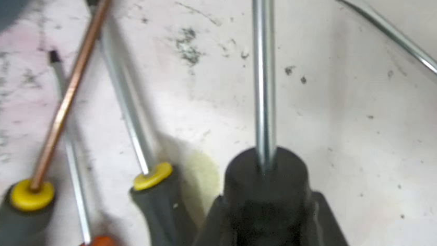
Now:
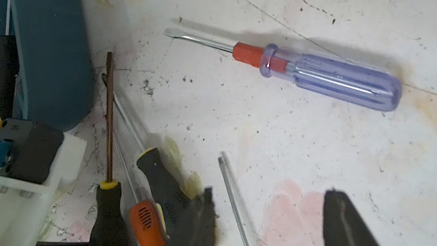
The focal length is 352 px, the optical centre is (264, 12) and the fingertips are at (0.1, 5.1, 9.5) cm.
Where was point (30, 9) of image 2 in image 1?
out of view
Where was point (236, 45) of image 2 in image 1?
out of view
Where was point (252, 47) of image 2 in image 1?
out of view
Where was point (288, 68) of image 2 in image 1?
out of view
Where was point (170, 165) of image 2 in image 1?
[193, 206]
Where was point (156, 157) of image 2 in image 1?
[176, 190]
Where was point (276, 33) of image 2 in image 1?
out of view
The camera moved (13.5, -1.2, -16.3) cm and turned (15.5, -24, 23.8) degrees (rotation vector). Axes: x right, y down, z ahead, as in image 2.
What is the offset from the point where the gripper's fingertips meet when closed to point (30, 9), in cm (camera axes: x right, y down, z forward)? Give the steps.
Same point in image 1: out of view, so can't triangulate
Estimated depth ≈ 26.6 cm
Right of the camera = (x - centre x) * depth / focal length = (30 - 264) * 26.6 / 352 = -17.7 cm
Down from the camera = (y - centre y) * depth / focal length = (9 - 12) * 26.6 / 352 = -0.2 cm
Offset = (right, down, depth) - fingertips = (-17.7, -0.2, 26.6) - (0.1, 5.1, 9.5) = (-17.8, -5.3, 17.1) cm
Between the fingers? no
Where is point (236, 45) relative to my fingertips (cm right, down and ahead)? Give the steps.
Same point in image 1: out of view, so can't triangulate
Estimated depth ≈ 23.2 cm
Right of the camera ≈ -1.9 cm
Down from the camera ≈ 2.0 cm
Offset = (right, down, depth) - fingertips = (-1.9, 2.0, 23.2) - (0.1, 5.1, 9.5) = (-2.0, -3.1, 13.7) cm
Between the fingers? no
